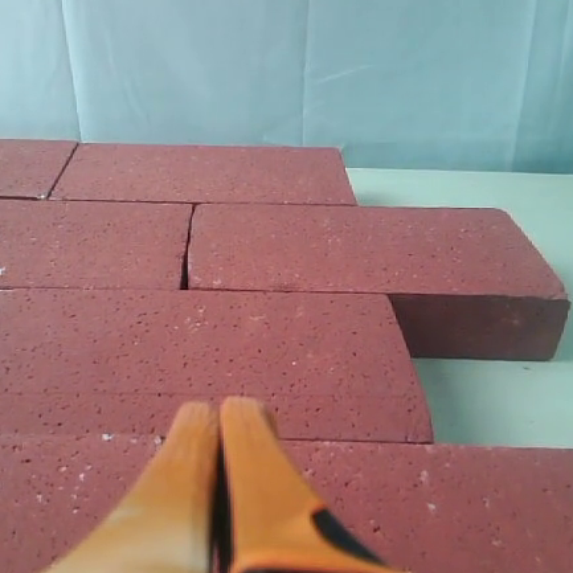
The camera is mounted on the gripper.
Q: Figure out the distance from the fingertips to the laid brick at (473, 290). Use centimeters.
A: 32.0 cm.
Q: Figure out the distance from the fingertips to the front-row brick at (56, 361). Use centimeters.
A: 23.7 cm.
